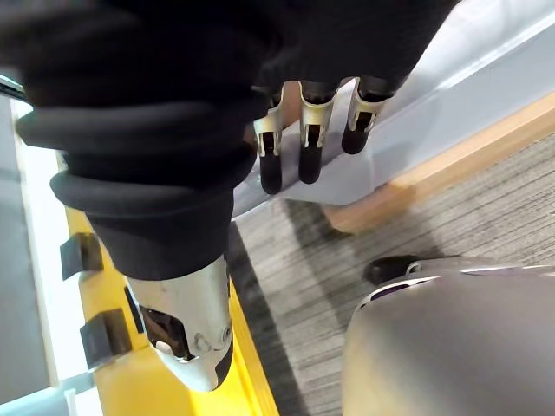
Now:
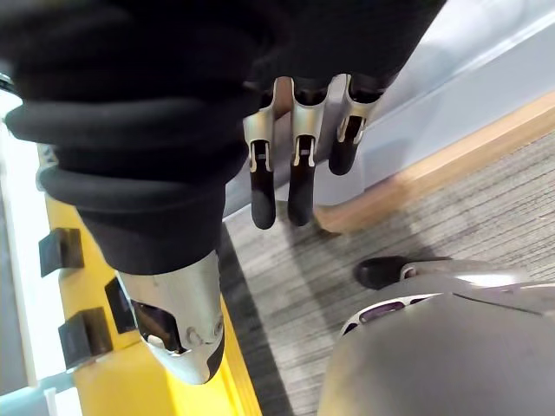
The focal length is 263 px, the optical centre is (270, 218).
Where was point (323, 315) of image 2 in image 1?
[336, 315]
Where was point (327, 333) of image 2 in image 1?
[340, 332]
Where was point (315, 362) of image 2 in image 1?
[328, 361]
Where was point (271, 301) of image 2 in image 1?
[284, 301]
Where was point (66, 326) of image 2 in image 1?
[87, 327]
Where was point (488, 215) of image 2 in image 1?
[499, 212]
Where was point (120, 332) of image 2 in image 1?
[139, 332]
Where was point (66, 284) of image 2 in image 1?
[86, 287]
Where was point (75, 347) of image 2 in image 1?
[96, 347]
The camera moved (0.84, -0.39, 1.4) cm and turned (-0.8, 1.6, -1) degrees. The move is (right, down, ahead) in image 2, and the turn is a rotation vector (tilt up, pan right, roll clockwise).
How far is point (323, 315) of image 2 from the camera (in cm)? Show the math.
Same point in image 1: (336, 315)
Lens distortion: small
Without the rotation = (336, 315) rotated by (0.8, -1.6, 1) degrees = (326, 311)
Disparity in y = 311 - 315 = -4 px, too small to triangulate
Depth ≈ 57.6 cm
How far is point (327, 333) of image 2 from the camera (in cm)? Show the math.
Same point in image 1: (340, 332)
Lens distortion: small
Without the rotation = (340, 332) rotated by (0.8, -1.6, 1) degrees = (330, 328)
Disparity in y = 328 - 333 = -5 px, too small to triangulate
Depth ≈ 56.8 cm
